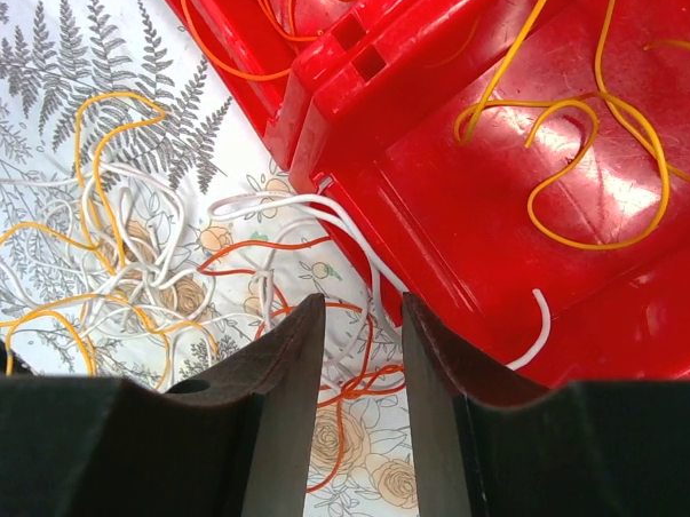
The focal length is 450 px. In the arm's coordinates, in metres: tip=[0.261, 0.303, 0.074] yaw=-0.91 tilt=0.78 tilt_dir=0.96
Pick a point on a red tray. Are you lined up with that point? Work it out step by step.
Red tray: pixel (357, 125)
Where the gripper would land if it went straight down: (374, 295)
Offset right in the picture ≈ 0.001 m
Offset up in the picture ≈ 0.057 m
Picture right, in the arm's axes = (cos(yaw), sin(yaw)) = (cos(-0.91), sin(-0.91)) = (0.614, -0.790)
Picture up, in the arm's axes = (-sin(yaw), cos(yaw)) = (0.790, 0.614)
Move = offset right · picture right + offset up · picture up = 0.001 · (0.614, -0.790) + 0.057 · (0.790, 0.614) = (0.046, 0.034) m
Target = tip + move = (0.261, 0.303) + (0.046, 0.034) = (0.307, 0.337) m
Length of the move = √(0.046² + 0.034²) = 0.057 m
Lined up (within 0.02 m)? 0.057 ≥ 0.02, so no
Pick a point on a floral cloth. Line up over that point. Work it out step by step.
Floral cloth: pixel (85, 31)
Where the gripper would land if it went straight down: (374, 295)
Offset right in the picture ≈ -0.165 m
Offset up in the picture ≈ 0.120 m
Picture right, in the arm's axes = (cos(yaw), sin(yaw)) = (cos(-0.91), sin(-0.91)) = (0.614, -0.790)
Picture up, in the arm's axes = (-sin(yaw), cos(yaw)) = (0.790, 0.614)
Move = offset right · picture right + offset up · picture up = -0.165 · (0.614, -0.790) + 0.120 · (0.790, 0.614) = (-0.007, 0.204) m
Target = tip + move = (0.261, 0.303) + (-0.007, 0.204) = (0.254, 0.507) m
Length of the move = √((-0.007)² + 0.204²) = 0.204 m
Lined up before moving (within 0.02 m)? 0.204 ≥ 0.02, so no
